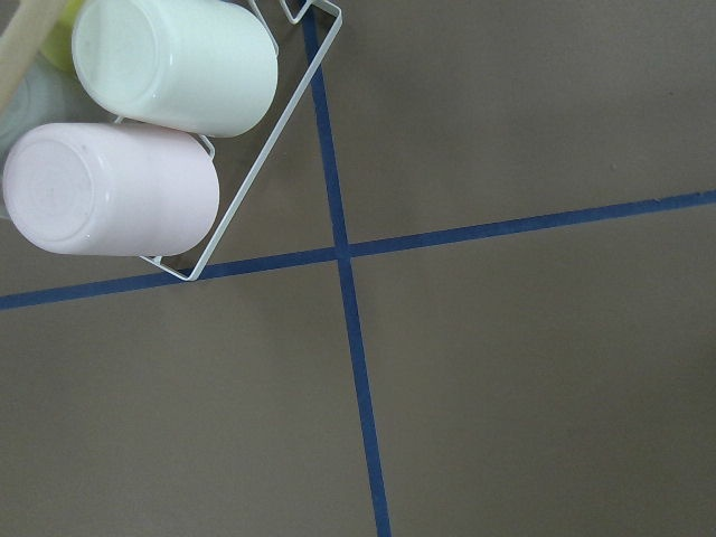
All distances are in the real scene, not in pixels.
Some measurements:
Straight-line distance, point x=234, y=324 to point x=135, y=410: 3.8 in.
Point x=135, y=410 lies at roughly 15.1 in from the camera.
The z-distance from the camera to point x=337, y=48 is 15.4 in.
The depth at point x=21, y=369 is 15.2 in.
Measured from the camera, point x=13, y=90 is 8.7 in away.
